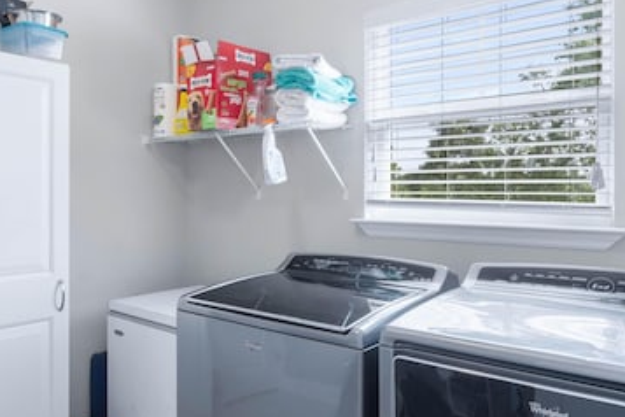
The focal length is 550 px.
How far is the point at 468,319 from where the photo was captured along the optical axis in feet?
4.73

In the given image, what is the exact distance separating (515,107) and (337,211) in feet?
2.60

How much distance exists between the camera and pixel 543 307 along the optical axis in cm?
159

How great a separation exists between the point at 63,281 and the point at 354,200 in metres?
1.22

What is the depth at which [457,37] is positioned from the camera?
7.18 feet

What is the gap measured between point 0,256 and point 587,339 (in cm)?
176

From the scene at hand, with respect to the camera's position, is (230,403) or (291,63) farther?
(291,63)

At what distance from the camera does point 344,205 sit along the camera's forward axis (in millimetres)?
2404

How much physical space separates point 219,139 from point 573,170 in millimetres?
1503

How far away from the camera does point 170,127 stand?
269cm

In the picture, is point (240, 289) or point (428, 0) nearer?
point (240, 289)

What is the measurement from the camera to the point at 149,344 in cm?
224

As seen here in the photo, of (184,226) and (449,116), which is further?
(184,226)

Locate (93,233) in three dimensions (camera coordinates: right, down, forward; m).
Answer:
(-1.05, 0.12, 2.52)

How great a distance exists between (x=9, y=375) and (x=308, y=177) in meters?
1.46

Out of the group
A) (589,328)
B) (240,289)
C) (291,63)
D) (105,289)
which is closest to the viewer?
(589,328)

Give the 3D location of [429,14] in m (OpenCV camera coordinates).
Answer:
(0.43, -0.73, 2.20)

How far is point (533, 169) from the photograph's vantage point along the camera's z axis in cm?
204

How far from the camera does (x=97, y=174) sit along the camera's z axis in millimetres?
2525

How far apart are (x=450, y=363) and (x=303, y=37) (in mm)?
1717

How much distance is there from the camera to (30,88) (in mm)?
1880

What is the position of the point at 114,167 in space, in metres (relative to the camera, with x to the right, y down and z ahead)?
(-0.98, -0.20, 2.61)

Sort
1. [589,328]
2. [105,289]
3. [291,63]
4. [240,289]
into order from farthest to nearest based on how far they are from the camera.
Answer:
[105,289]
[291,63]
[240,289]
[589,328]
